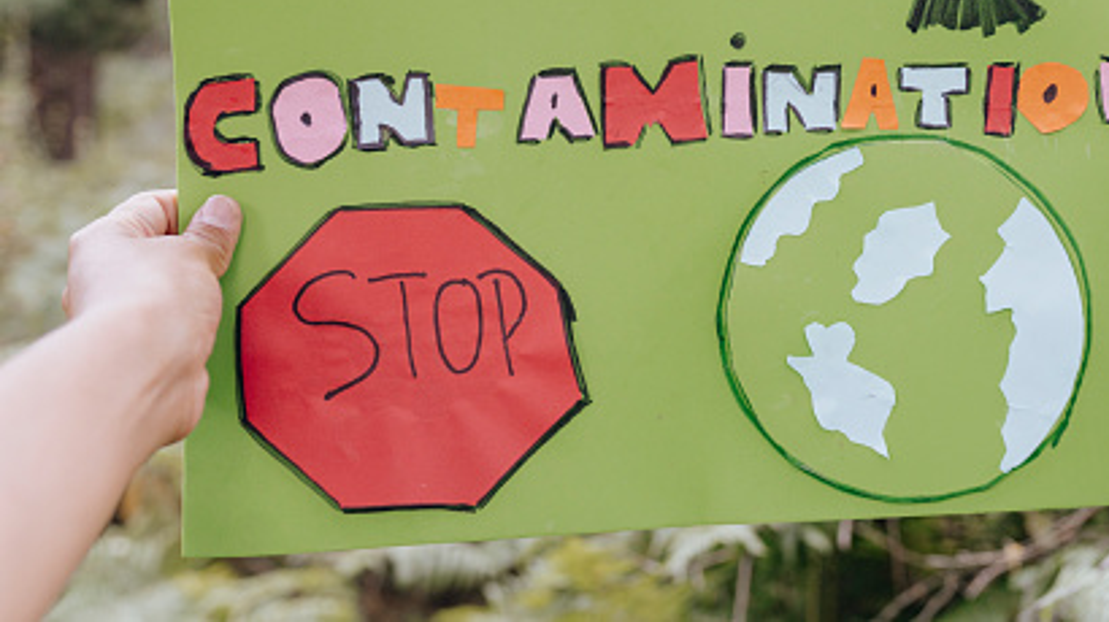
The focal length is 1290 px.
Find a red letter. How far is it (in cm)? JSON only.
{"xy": [653, 104], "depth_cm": 55.0}
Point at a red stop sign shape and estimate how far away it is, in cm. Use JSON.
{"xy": [407, 358], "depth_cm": 53.9}
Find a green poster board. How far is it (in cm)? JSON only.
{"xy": [677, 150], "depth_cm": 55.0}
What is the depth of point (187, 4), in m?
0.532
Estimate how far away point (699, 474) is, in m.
0.542
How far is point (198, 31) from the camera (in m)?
0.532
